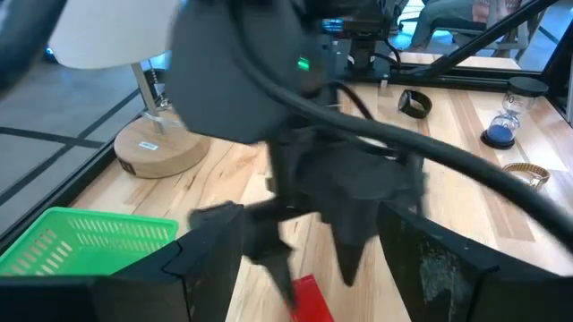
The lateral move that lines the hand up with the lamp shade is 192 mm left.
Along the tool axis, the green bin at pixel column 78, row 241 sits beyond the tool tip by 181 mm.
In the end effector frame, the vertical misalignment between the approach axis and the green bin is 141 mm down.
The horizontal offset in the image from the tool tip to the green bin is 252 mm left.
